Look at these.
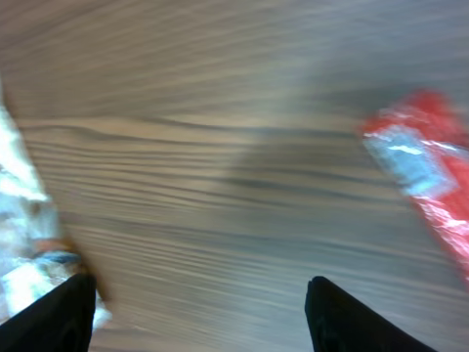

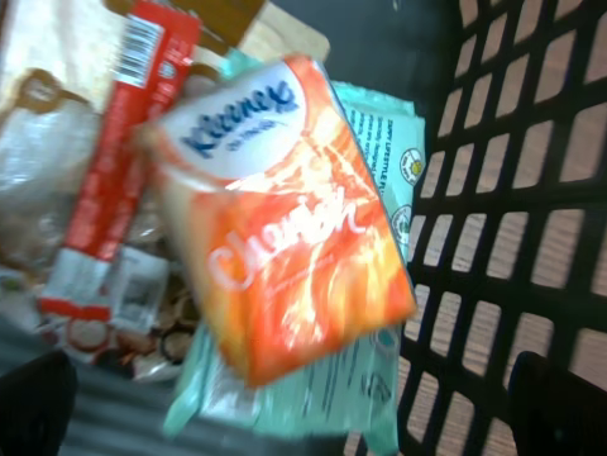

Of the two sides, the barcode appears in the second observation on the left.
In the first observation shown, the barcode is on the right.
